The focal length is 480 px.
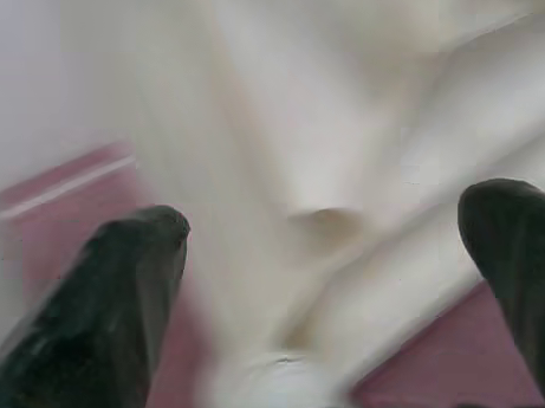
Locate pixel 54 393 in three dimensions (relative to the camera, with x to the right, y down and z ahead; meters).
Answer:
(-0.027, 0.023, 0.061)

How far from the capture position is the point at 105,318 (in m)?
0.065

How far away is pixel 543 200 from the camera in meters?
0.082

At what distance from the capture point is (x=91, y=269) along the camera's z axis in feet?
0.233

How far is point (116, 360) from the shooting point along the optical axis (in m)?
0.068

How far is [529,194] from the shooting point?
8.5 cm

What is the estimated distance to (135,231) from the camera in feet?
0.268

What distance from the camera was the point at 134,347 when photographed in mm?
73

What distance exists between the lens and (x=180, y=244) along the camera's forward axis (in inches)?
3.86

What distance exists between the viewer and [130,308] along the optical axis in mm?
71
